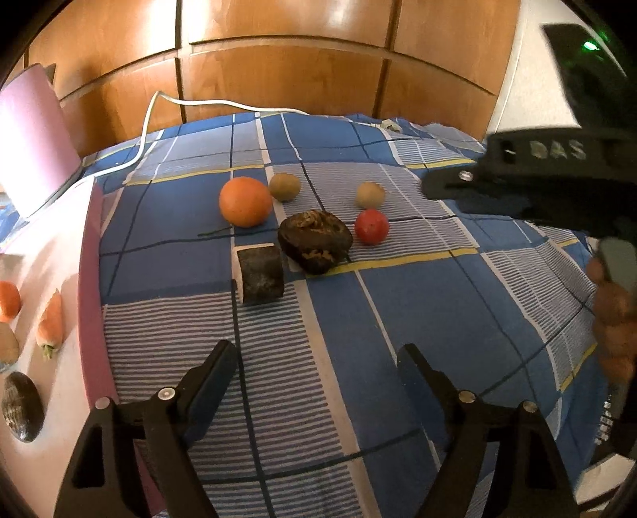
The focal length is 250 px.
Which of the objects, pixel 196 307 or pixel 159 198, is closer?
pixel 196 307

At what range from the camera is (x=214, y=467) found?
0.076m

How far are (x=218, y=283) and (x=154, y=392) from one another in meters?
0.077

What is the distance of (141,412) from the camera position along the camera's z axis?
58mm

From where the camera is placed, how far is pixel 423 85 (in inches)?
15.03

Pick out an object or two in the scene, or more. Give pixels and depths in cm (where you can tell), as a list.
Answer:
- dark cut block [261, 275]: 11.8 cm
- brownish kiwi [285, 186]: 19.4 cm
- dark lumpy fruit [314, 240]: 14.5 cm
- red tomato [372, 227]: 16.7 cm
- pink tray [59, 247]
- tan round fruit [370, 195]: 19.8 cm

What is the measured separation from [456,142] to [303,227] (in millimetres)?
509

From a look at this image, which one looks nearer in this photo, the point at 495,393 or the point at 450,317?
the point at 495,393

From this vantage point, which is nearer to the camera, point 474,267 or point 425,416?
point 425,416

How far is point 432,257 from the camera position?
7.06 inches

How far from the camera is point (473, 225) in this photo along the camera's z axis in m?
0.220

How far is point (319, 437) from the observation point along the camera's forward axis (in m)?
0.092

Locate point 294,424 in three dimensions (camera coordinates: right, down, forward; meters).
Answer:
(-0.010, 0.066, 0.096)

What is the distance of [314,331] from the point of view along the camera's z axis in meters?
0.130

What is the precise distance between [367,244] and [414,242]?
42 millimetres

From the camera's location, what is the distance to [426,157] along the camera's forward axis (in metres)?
0.289

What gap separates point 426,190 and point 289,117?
28.3 cm

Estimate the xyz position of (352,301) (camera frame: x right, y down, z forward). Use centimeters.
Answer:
(2.1, 1.4, 14.5)
